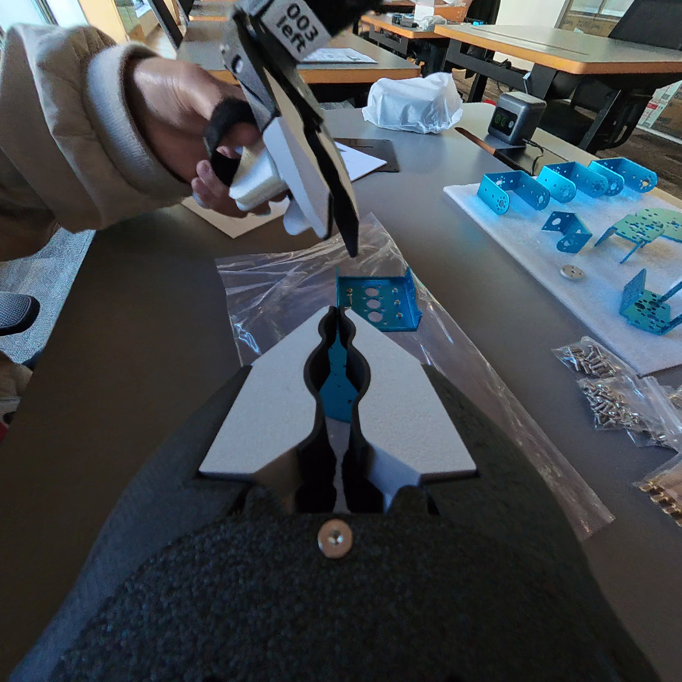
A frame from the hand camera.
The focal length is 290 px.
**What's nearer the camera in this picture, pixel (242, 395) or pixel (567, 169)?**
pixel (242, 395)

**Estimate the distance from the camera to pixel (510, 144). Round it.**
51cm

**Q: distance between pixel (210, 188) and pixel (222, 132)? Round it.**
6cm

**camera to pixel (210, 188) distance pls
Round it.**
22cm

**Pixel (390, 342) and pixel (553, 117): which is further from the camera?**
pixel (553, 117)

**Say the depth of pixel (222, 132). Round it.**
17cm

**How long would a straight line from pixel (510, 144) to pixel (553, 117) be? Round it.**
161cm

